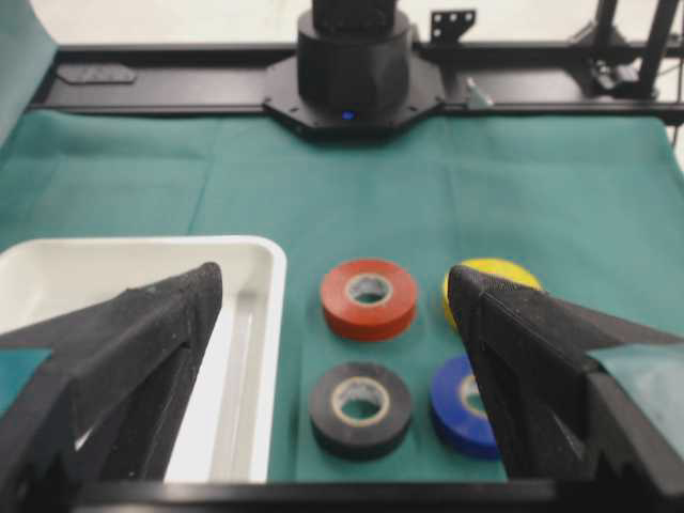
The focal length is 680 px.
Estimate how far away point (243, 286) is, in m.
0.545
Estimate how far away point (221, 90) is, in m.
0.838
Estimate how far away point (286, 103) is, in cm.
75.4
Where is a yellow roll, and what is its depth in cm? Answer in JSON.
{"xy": [493, 264], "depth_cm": 54.6}
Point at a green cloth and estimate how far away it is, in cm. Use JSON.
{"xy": [573, 198], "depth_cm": 64.3}
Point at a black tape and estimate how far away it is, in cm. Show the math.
Location: (353, 438)
Edge pixels: (309, 410), (410, 410)
Size in the image = 410 − 309 = 101 px
Real size ≈ 6.5 cm
Depth = focal length × real size / size in the image = 680 × 6.5 / 101 = 43.8 cm
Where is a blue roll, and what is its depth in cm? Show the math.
Location: (460, 416)
Edge pixels: (443, 366), (473, 456)
Size in the image = √((473 − 443)² + (456 − 366)²) = 95 px
Real size ≈ 6.3 cm
Depth = focal length × real size / size in the image = 680 × 6.3 / 95 = 45.1 cm
